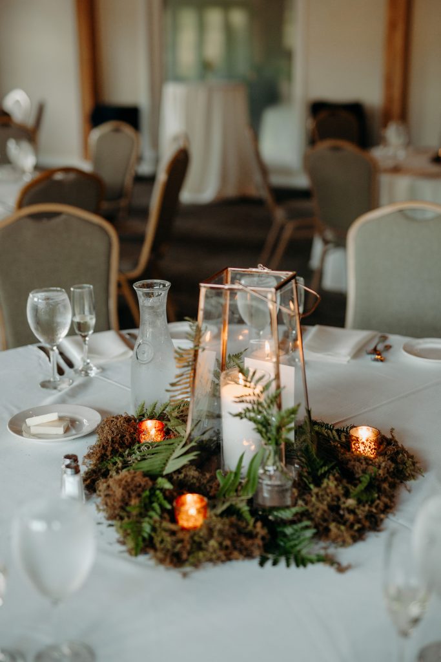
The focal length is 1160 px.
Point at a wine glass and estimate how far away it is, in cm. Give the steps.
Position in the image: (50, 326)
Edges: (46, 287), (57, 389)
Span in pixels = √((57 − 46)² + (389 − 287)²) = 103 px
True span ≈ 19.8 cm
Depth = focal length × true span / span in pixels = 1160 × 19.8 / 103 = 223.0 cm
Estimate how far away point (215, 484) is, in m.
1.799
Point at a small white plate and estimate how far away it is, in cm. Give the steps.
Position in the image: (63, 411)
Edges: (8, 425), (101, 418)
Span in pixels = √((101 − 8)² + (425 − 418)²) = 93 px
True span ≈ 16.9 cm
Depth = focal length × true span / span in pixels = 1160 × 16.9 / 93 = 210.8 cm
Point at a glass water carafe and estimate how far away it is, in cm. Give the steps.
Position in the image: (153, 346)
Edges: (150, 405), (154, 280)
Span in pixels = √((154 − 150)² + (405 − 280)²) = 125 px
True span ≈ 21.9 cm
Depth = focal length × true span / span in pixels = 1160 × 21.9 / 125 = 203.2 cm
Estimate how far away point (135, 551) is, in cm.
168.3
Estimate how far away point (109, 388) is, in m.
2.305
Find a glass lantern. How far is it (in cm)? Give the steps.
Position in the image: (248, 342)
Edges: (228, 470), (260, 267)
Span in pixels = √((260 − 228)² + (470 − 267)²) = 206 px
True span ≈ 32.1 cm
Depth = focal length × true span / span in pixels = 1160 × 32.1 / 206 = 180.8 cm
